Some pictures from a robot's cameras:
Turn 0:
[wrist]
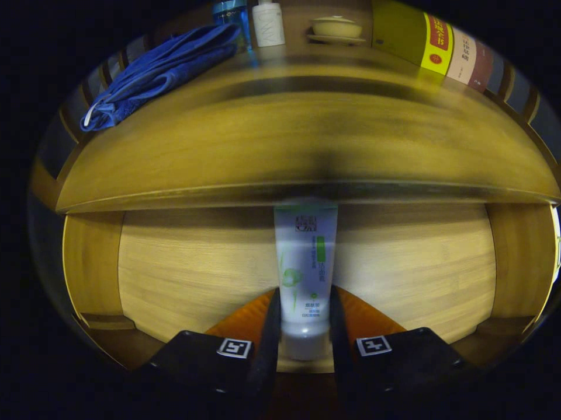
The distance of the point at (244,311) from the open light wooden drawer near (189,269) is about 3.9 inches.
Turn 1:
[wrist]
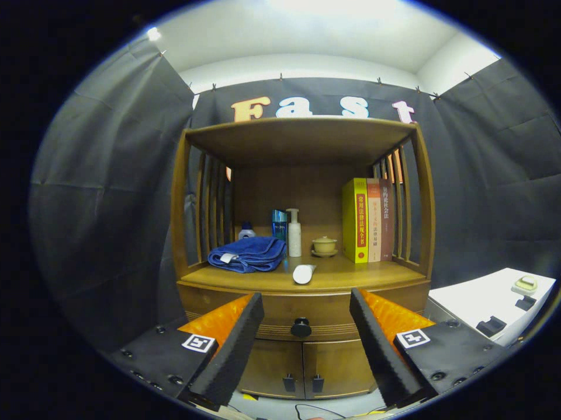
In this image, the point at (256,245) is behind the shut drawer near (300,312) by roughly 7.3 inches.
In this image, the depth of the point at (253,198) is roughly 28.8 inches.
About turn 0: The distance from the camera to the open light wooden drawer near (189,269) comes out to 7.0 inches.
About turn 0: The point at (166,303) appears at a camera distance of 6.9 inches.
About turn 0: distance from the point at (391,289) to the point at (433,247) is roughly 2.6 inches
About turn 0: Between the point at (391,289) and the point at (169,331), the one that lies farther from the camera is the point at (169,331).
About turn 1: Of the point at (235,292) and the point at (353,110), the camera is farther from the point at (353,110).
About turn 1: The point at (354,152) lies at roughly 21.9 inches from the camera.
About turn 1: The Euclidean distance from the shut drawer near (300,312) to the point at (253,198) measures 20.4 inches.
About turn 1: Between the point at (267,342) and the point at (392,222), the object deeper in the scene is the point at (392,222).
